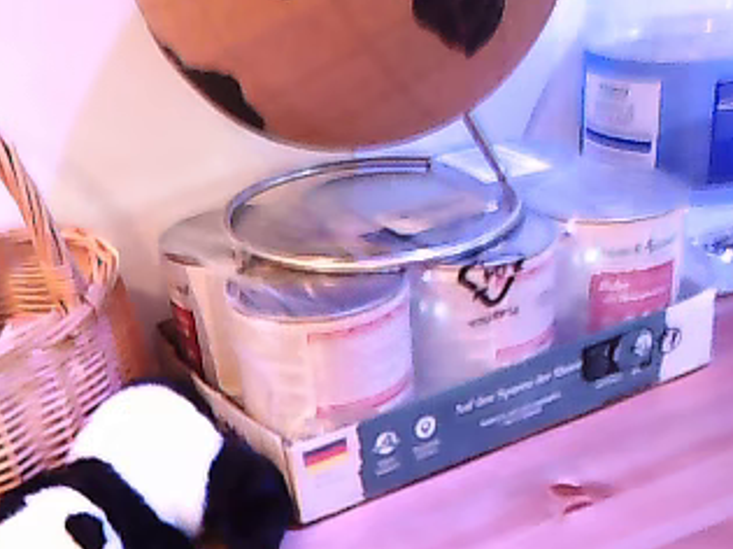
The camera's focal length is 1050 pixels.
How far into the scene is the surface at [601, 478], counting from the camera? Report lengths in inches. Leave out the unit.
23

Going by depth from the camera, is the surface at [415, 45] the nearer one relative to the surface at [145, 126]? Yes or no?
yes

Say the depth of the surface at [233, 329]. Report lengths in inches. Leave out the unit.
22

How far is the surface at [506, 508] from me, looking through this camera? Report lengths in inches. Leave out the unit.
23

